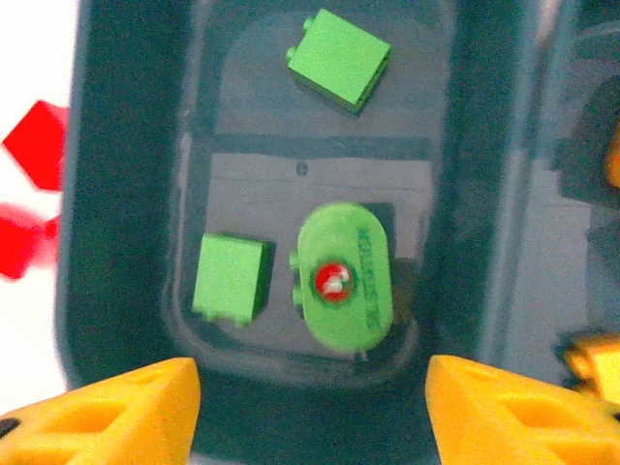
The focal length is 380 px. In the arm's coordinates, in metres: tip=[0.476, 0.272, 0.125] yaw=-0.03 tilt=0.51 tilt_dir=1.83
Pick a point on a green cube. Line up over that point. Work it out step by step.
Green cube: pixel (233, 265)
Spot straight below the gripper: (337, 320)
Gap right in the picture ≈ -0.052 m
Gap up in the picture ≈ 0.022 m
Picture right, in the arm's axes = (cos(yaw), sin(yaw)) = (cos(-0.03), sin(-0.03)) = (1.000, -0.030)
Picture up, in the arm's axes = (-sin(yaw), cos(yaw)) = (0.030, 1.000)
Move = gap right × picture right + gap up × picture up = -0.052 × (1.000, -0.030) + 0.022 × (0.030, 1.000) = (-0.051, 0.024) m
Target = tip + move = (0.476, 0.272) + (-0.051, 0.024) = (0.425, 0.296) m
Length of the move = √((-0.051)² + 0.024²) = 0.056 m
Lined up to begin with (within 0.02 m)? 0.056 ≥ 0.02, so no
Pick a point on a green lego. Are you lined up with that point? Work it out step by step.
Green lego: pixel (339, 60)
Spot straight below the gripper: (337, 320)
Gap right in the picture ≈ 0.001 m
Gap up in the picture ≈ 0.118 m
Picture right, in the arm's axes = (cos(yaw), sin(yaw)) = (cos(-0.03), sin(-0.03)) = (1.000, -0.030)
Picture up, in the arm's axes = (-sin(yaw), cos(yaw)) = (0.030, 1.000)
Move = gap right × picture right + gap up × picture up = 0.001 × (1.000, -0.030) + 0.118 × (0.030, 1.000) = (0.005, 0.118) m
Target = tip + move = (0.476, 0.272) + (0.005, 0.118) = (0.481, 0.390) m
Length of the move = √(0.005² + 0.118²) = 0.118 m
Lined up (within 0.02 m)? 0.118 ≥ 0.02, so no
